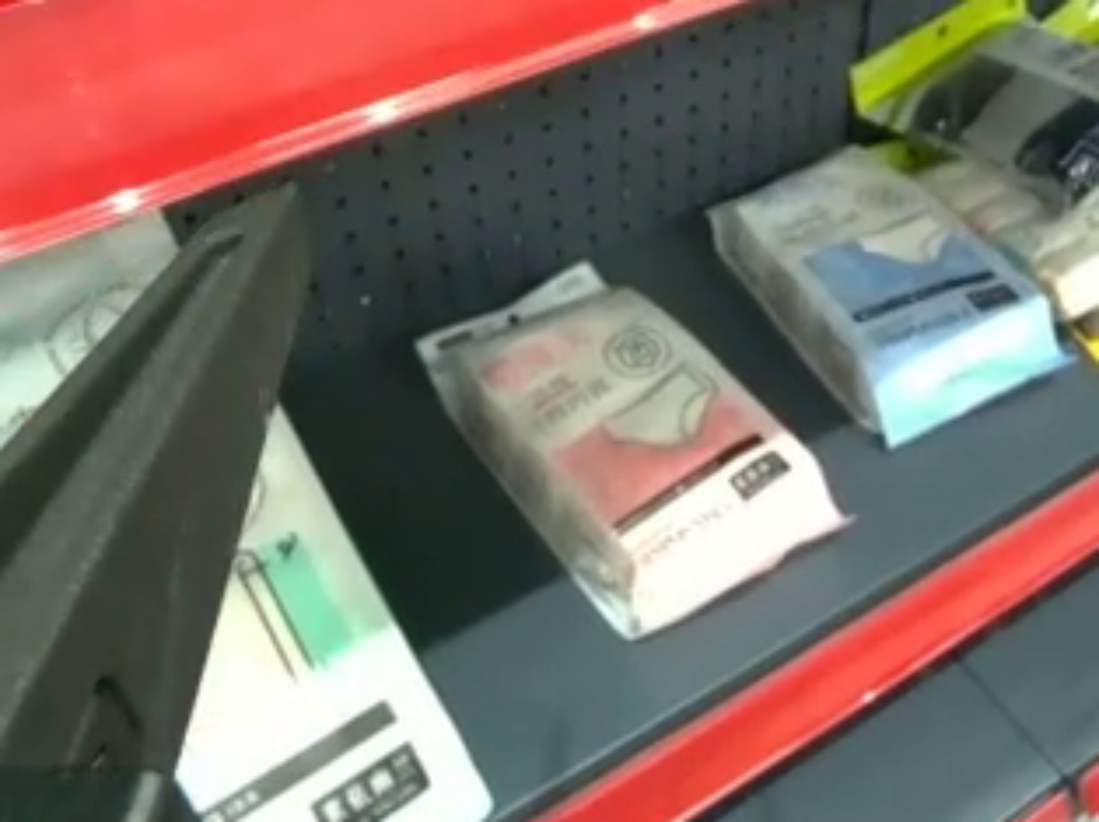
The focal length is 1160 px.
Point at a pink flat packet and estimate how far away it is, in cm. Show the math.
Position in the image: (638, 459)
Edge pixels: (526, 514), (723, 368)
Size in the image = sqrt((723 - 526)^2 + (514 - 368)^2) = 245 px
Actual size ≈ 12.7 cm
Depth = focal length * actual size / size in the image = 1160 * 12.7 / 245 = 60.1 cm
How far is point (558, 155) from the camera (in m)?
0.696
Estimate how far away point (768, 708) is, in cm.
55.1
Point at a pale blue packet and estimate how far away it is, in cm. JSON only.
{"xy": [897, 302], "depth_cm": 64.7}
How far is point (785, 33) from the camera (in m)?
0.734
